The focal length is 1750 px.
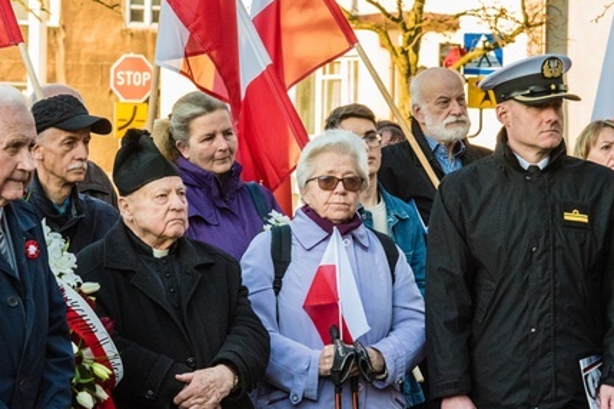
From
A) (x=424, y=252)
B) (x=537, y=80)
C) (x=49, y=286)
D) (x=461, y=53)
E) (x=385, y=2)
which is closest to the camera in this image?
(x=49, y=286)

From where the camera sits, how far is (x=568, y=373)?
6.53 meters

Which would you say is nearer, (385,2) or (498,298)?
(498,298)

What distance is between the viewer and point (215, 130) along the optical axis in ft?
25.3

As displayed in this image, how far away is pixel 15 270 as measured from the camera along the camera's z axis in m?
5.50

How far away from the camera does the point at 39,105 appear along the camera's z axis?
712cm

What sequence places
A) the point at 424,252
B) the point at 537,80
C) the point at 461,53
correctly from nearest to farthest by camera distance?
the point at 537,80 < the point at 424,252 < the point at 461,53

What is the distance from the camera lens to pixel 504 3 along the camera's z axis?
29.3 m

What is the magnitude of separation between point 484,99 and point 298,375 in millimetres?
9866

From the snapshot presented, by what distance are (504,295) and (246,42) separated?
286cm

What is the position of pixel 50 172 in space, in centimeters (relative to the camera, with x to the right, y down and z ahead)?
(-102, -13, 701)

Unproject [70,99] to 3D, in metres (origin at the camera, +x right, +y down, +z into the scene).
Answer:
(-0.95, -0.43, 7.11)

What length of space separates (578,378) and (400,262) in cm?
97

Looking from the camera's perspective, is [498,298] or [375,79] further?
[375,79]

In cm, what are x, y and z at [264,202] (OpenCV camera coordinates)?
(-19, -1, 796)

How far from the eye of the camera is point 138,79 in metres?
30.3

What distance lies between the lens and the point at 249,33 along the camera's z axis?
9.05 m

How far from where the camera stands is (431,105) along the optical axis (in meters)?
9.07

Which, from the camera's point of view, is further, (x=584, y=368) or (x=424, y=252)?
(x=424, y=252)

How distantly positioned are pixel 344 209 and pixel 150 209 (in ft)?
2.92

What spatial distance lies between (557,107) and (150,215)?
5.49ft

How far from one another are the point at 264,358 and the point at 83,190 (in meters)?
2.23

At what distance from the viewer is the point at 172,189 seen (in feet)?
21.0
